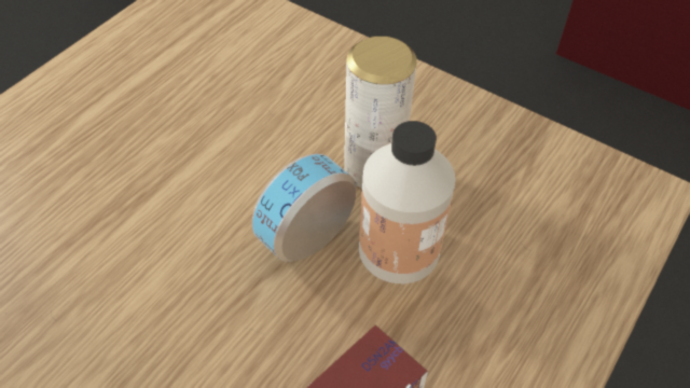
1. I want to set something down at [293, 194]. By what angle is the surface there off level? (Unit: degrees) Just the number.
23
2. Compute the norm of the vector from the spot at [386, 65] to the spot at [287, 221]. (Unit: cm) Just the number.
13.7
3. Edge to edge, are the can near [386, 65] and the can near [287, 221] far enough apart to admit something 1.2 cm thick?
yes
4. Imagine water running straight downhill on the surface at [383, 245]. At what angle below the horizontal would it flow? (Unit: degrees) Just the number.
90
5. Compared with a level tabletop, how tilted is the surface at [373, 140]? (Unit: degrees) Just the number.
90
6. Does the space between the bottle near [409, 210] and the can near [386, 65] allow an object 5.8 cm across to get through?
no
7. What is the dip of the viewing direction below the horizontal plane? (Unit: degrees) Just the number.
51
